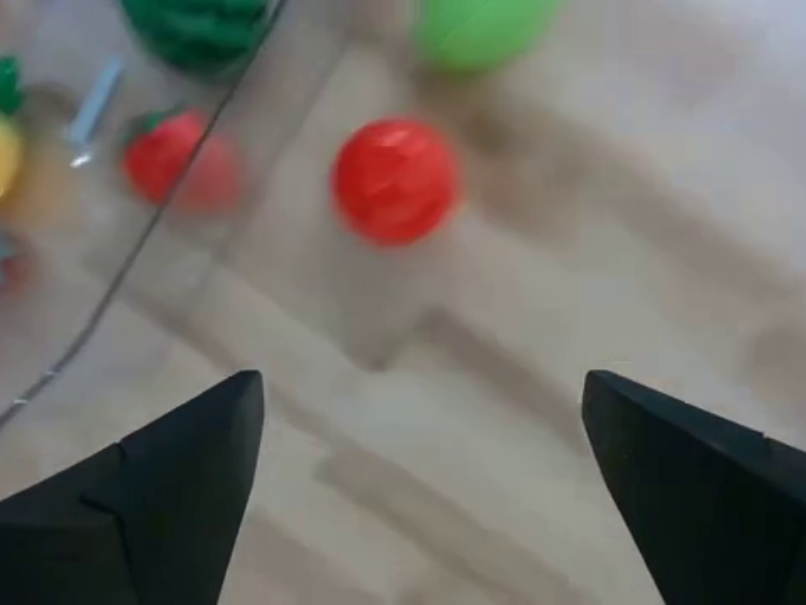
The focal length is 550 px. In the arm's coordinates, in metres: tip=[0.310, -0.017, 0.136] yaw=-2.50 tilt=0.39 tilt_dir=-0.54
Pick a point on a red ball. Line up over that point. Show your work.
Red ball: pixel (397, 178)
Going straight down, the gripper lands at: (461, 340)
Gap right in the image ≈ -0.024 m
Gap up in the image ≈ 0.067 m
Image right, in the arm's axes = (cos(yaw), sin(yaw)) = (cos(-2.50), sin(-2.50)) = (-0.801, -0.598)
Image up, in the arm's axes = (-sin(yaw), cos(yaw)) = (0.598, -0.801)
Move = gap right × image right + gap up × image up = -0.024 × (-0.801, -0.598) + 0.067 × (0.598, -0.801) = (0.059, -0.039) m
Target = tip + move = (0.310, -0.017) + (0.059, -0.039) = (0.369, -0.056) m
Length of the move = √(0.059² + (-0.039)²) = 0.071 m
Already lined up (within 0.02 m)? 0.071 ≥ 0.02, so no
